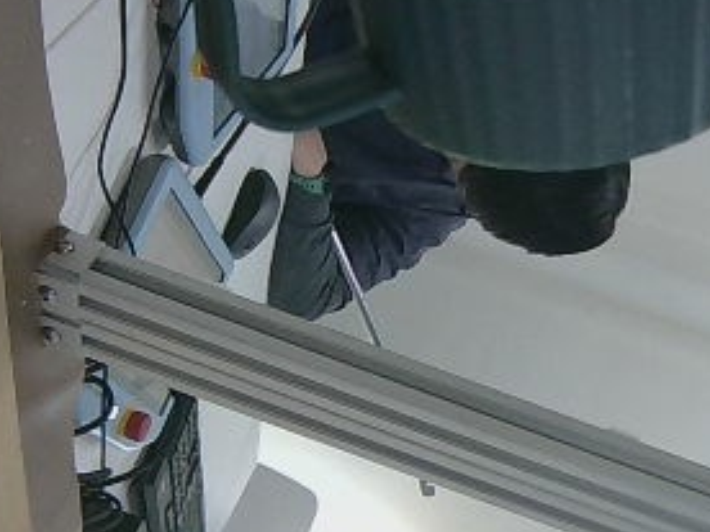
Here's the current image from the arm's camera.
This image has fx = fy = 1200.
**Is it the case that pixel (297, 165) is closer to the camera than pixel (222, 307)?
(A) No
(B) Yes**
(A)

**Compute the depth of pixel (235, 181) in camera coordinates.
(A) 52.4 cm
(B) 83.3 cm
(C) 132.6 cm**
(C)

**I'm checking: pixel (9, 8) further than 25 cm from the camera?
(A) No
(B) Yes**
(B)

